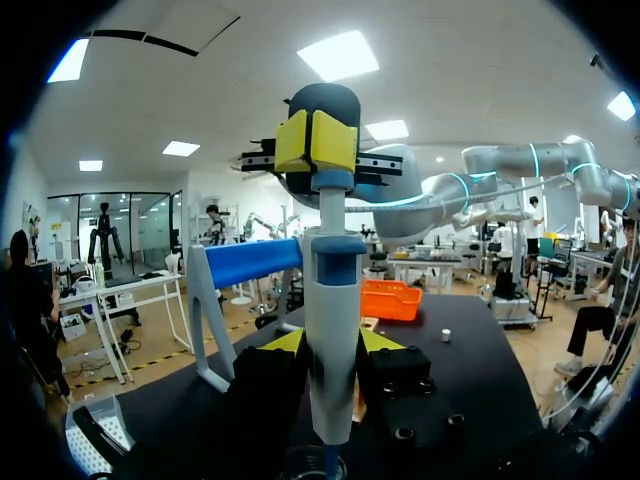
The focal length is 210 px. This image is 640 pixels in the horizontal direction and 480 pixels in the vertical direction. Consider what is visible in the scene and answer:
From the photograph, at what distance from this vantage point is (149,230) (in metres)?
4.007

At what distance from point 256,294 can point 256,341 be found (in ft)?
10.061

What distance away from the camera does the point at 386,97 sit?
2019 mm

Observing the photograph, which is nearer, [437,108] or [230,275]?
[230,275]

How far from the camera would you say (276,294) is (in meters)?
3.028

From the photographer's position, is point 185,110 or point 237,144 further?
point 237,144

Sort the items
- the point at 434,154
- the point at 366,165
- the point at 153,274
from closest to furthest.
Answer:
the point at 366,165 → the point at 153,274 → the point at 434,154

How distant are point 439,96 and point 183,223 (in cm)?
537.5

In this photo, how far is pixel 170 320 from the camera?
1.626 meters

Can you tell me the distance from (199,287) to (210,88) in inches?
95.74

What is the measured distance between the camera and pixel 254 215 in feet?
9.425

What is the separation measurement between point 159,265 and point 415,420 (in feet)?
20.374

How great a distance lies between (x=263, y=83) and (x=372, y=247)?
11.622 feet

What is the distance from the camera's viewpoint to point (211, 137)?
2.671 meters

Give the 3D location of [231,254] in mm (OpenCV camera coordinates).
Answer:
(-165, 7, 330)

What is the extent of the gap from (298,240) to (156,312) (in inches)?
123.36

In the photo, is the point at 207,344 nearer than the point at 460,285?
Yes

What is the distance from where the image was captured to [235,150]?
3.399 meters

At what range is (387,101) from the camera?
2.107 meters

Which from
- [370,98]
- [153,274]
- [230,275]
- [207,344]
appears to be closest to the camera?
[230,275]

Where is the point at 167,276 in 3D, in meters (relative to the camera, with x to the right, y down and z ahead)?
(-1.319, 0.213, 1.346)

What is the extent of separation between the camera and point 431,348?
1.422ft

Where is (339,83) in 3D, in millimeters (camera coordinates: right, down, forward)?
(102, -1810, 1778)
